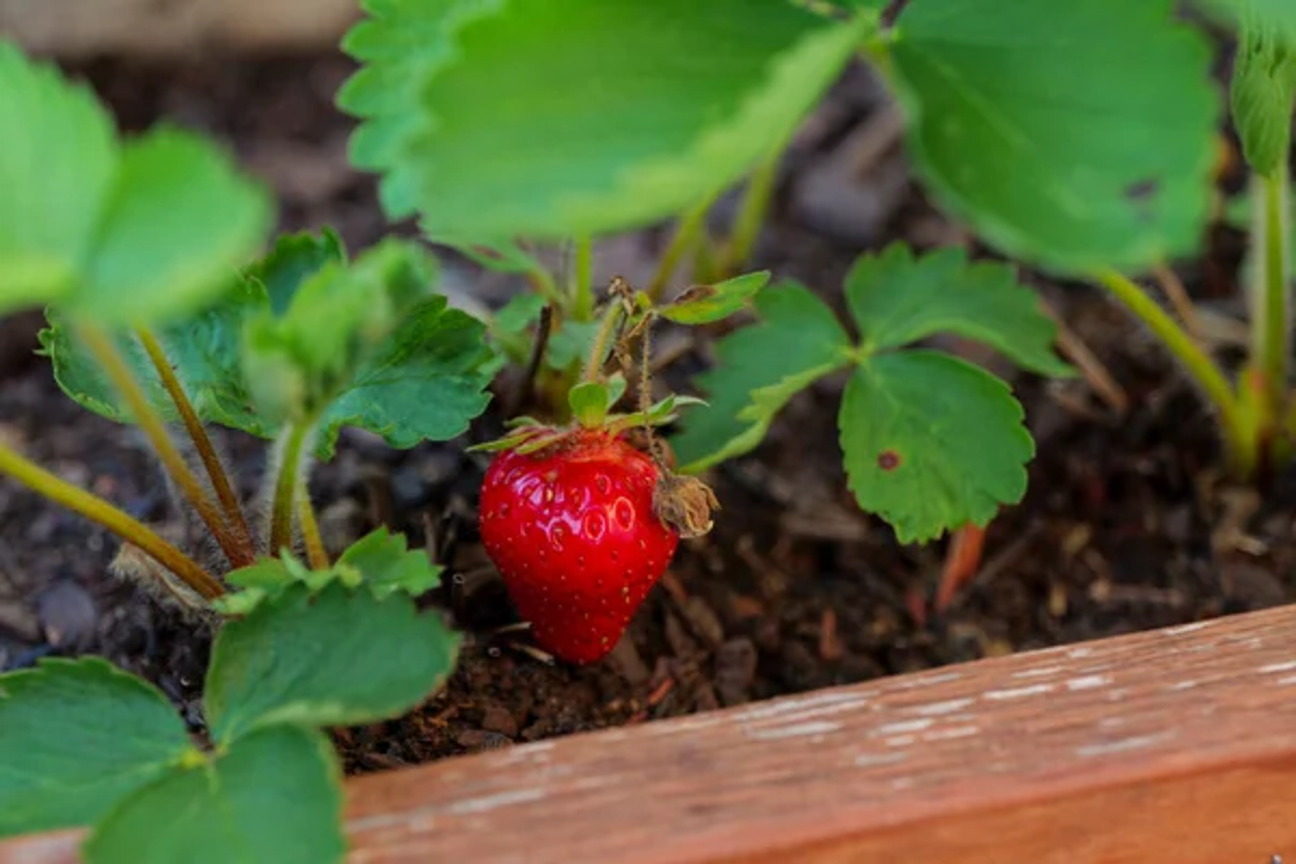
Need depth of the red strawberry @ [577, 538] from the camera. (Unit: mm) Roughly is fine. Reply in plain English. The red strawberry @ [577, 538] sits about 375mm away.
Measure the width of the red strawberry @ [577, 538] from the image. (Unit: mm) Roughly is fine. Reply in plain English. The red strawberry @ [577, 538]: about 28mm.
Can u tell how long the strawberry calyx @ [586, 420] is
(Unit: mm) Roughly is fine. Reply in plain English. That's around 36mm.
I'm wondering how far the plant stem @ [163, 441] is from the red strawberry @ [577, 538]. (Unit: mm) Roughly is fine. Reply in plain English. Approximately 64mm.
